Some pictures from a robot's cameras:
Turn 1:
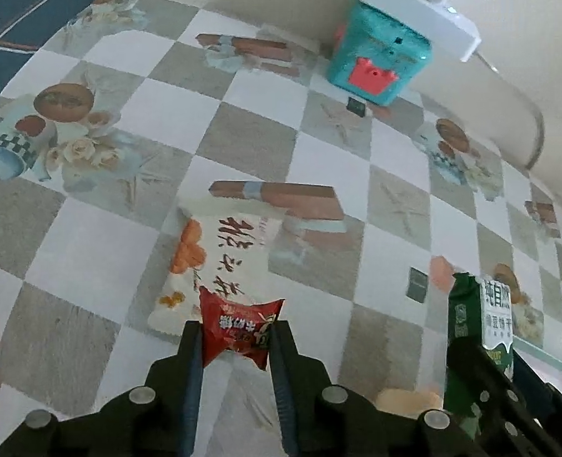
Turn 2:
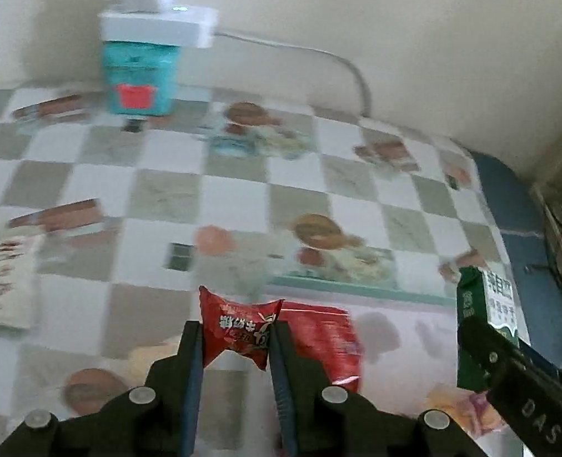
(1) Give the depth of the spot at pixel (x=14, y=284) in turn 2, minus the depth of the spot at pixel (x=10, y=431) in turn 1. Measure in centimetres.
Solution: 8.2cm.
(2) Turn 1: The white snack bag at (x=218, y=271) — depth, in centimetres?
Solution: 18.2cm.
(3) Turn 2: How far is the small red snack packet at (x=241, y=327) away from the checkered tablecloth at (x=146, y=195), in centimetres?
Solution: 21.7cm.
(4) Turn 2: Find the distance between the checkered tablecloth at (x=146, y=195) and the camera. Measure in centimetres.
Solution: 29.8cm.
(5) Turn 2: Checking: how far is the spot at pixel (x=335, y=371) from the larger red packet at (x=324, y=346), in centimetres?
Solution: 2.0cm.
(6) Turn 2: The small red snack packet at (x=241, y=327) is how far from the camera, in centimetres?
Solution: 12.3cm.
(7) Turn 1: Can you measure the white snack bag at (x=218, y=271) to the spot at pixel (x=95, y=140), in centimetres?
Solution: 12.9cm.
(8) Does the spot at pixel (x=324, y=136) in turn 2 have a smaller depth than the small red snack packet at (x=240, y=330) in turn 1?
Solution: No.
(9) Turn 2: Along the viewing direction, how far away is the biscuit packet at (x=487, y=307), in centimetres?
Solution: 16.5cm.
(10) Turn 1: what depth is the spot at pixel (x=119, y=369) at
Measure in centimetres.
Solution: 15.8cm.
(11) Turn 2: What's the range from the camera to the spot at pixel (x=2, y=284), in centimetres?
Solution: 19.6cm.
